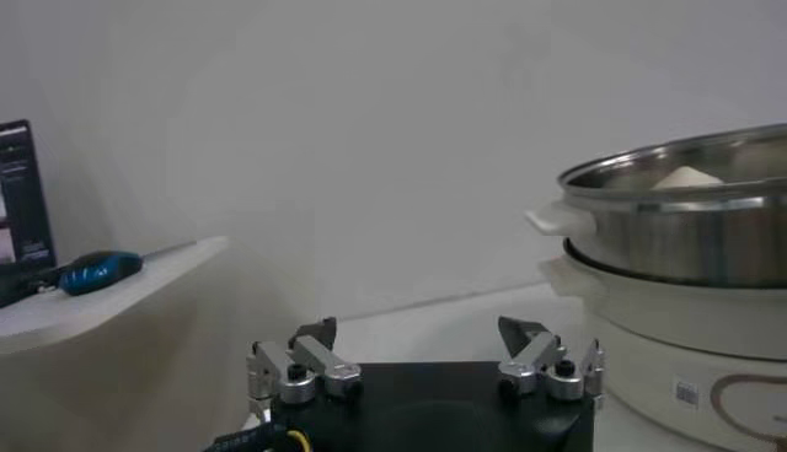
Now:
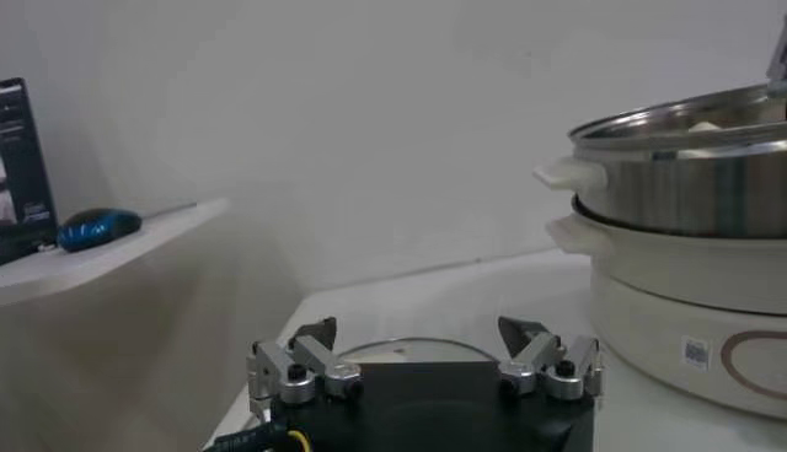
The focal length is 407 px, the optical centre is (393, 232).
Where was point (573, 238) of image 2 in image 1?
[565, 280]
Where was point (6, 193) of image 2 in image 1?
[6, 231]
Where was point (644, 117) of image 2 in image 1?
[629, 159]
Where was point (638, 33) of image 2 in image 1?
[621, 77]
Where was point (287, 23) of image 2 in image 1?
[286, 67]
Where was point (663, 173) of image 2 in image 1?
[648, 224]
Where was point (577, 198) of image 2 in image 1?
[568, 241]
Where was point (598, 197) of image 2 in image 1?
[588, 241]
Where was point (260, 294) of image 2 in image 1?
[257, 328]
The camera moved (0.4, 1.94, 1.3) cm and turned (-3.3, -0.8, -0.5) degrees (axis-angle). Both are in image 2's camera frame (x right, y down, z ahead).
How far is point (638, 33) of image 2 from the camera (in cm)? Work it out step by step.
In image 1: (621, 77)
Lens distortion: small
With the camera's turn undone = (621, 77) rotated by (3.3, 0.8, 0.5) degrees = (636, 50)
Disparity in y = 50 - 33 = 17 px
Pixels from centre = 50 - 232 = -182 px
Depth = (focal length * move down - pixels from centre * move ahead) / disparity = (407 * 1.94 - (-182) * 1.3) / 17 = (789.58 - (-236.6)) / 17 = 1026.18 / 17 = 60.4 cm
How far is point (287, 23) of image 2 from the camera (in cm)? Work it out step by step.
In image 1: (286, 67)
Lens distortion: small
With the camera's turn undone = (286, 67) rotated by (3.3, 0.8, 0.5) degrees = (291, 39)
Disparity in y = 39 - 23 = 16 px
Pixels from centre = 39 - 232 = -193 px
Depth = (focal length * move down - pixels from centre * move ahead) / disparity = (407 * 1.94 - (-193) * 1.3) / 16 = (789.58 - (-250.9)) / 16 = 1040.48 / 16 = 65.0 cm
